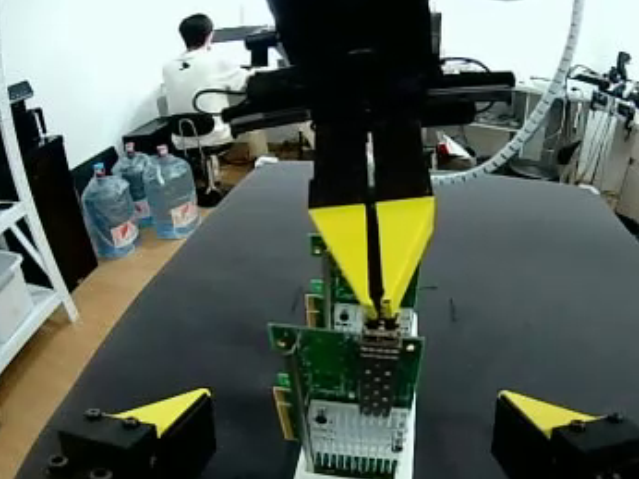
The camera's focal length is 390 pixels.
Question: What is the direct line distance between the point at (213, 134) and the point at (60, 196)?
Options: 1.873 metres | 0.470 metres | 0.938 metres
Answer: 0.938 metres

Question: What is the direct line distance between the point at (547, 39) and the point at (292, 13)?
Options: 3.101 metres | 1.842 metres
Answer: 3.101 metres

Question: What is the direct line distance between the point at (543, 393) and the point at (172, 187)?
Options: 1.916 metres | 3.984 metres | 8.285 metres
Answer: 1.916 metres

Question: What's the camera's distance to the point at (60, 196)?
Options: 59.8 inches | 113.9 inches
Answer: 59.8 inches

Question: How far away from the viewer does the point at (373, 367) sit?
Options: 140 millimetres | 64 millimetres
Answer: 140 millimetres

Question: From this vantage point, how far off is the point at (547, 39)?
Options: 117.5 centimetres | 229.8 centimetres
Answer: 229.8 centimetres

